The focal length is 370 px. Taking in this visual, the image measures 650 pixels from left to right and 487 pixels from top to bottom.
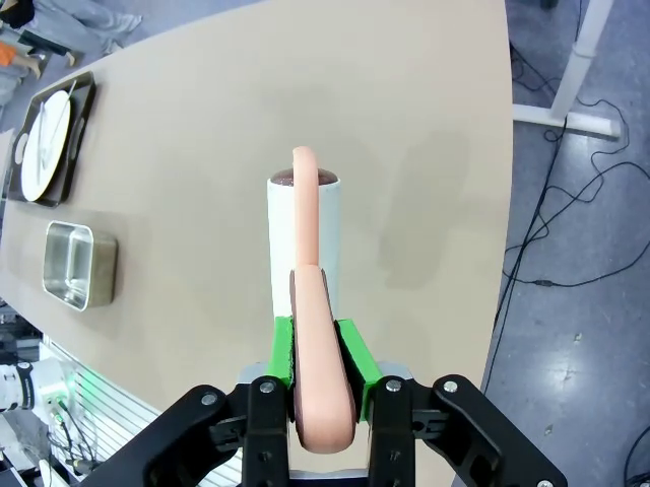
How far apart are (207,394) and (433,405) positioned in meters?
0.069

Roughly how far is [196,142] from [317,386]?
1.404 ft

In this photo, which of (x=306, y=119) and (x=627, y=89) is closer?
(x=306, y=119)

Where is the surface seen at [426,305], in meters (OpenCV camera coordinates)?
(0.093, 0.052, 0.334)

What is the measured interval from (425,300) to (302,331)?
0.735 ft

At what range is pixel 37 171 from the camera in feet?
2.113

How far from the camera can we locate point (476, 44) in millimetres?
327

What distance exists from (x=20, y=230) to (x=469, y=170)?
96.9 centimetres

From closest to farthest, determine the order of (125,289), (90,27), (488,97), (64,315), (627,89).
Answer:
(488,97) < (125,289) < (64,315) < (627,89) < (90,27)

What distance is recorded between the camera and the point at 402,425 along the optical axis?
8.9cm

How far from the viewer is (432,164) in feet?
1.117

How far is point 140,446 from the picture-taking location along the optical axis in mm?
77

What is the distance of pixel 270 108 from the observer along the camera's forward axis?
1.361 feet

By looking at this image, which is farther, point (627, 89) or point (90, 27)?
point (90, 27)

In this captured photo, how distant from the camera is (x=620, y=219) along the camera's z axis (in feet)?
2.930

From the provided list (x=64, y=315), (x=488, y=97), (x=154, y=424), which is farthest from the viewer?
(x=64, y=315)

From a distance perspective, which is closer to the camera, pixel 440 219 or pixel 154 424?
pixel 154 424

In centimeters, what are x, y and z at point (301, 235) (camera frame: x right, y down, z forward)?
(-1.2, -0.7, 17.3)

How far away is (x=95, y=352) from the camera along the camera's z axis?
52.1 cm

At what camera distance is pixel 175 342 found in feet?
1.466

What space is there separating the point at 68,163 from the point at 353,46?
1.837 ft

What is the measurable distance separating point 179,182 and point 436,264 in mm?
343

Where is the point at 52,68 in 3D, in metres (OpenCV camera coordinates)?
(-2.618, -1.738, 2.493)
